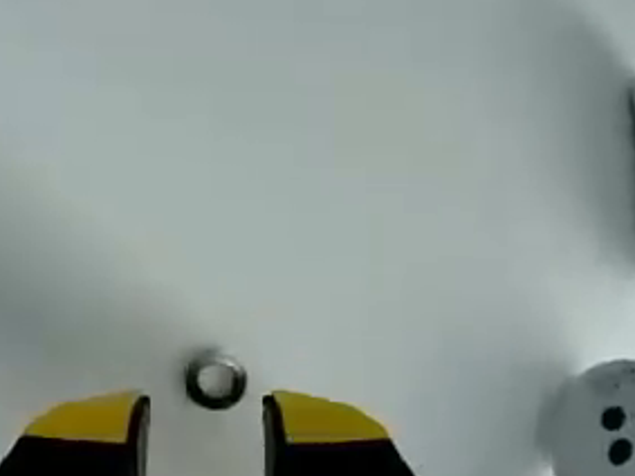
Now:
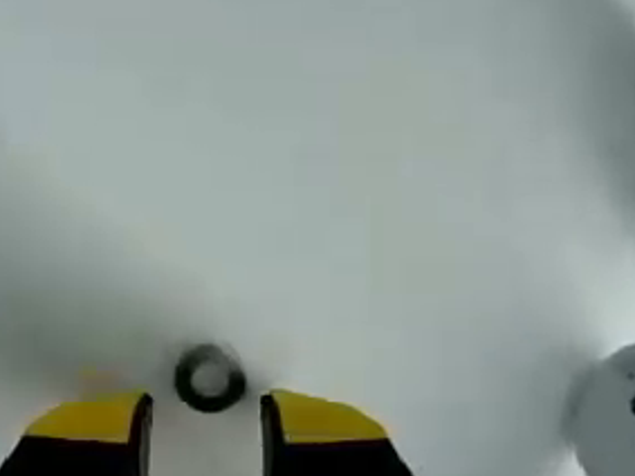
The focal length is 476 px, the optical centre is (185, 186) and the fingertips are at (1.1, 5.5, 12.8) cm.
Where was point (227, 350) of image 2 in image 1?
[231, 353]
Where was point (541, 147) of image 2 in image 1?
[527, 177]
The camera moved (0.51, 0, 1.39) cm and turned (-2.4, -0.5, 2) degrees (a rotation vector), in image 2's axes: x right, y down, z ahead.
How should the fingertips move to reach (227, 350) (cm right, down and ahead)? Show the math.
Match in image 1: (231, 353)
Lens distortion: too large to triangulate
Depth by eye ≈ 12.6 cm
Right of the camera ≈ 1.2 cm
Down from the camera ≈ 4.5 cm
From the fingertips = (right, down, depth) − fingertips = (1.2, 4.5, 12.6) − (1.1, 5.5, 12.8) = (0.1, -1.0, -0.2) cm
Between the fingers? yes
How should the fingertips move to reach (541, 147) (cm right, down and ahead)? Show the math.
Match in image 1: (527, 177)
Lens distortion: too large to triangulate
Depth by eye ≈ 14.4 cm
Right of the camera ≈ 13.6 cm
Down from the camera ≈ -1.5 cm
From the fingertips = (right, down, depth) − fingertips = (13.6, -1.5, 14.4) − (1.1, 5.5, 12.8) = (12.5, -7.0, 1.6) cm
Between the fingers? no
